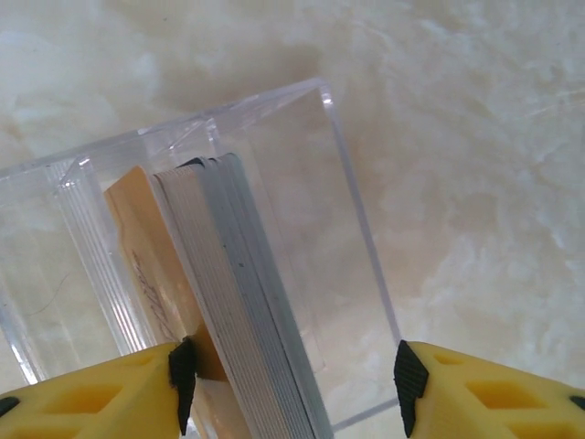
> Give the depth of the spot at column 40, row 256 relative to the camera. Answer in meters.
Around 0.132 m
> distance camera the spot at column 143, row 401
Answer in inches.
Around 2.6 in
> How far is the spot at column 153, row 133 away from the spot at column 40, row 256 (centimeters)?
Around 6.3 cm
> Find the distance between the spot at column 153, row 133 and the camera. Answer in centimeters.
Around 14.5 cm
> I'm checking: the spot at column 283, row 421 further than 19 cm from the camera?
No
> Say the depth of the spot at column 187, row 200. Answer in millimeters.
Around 82 mm
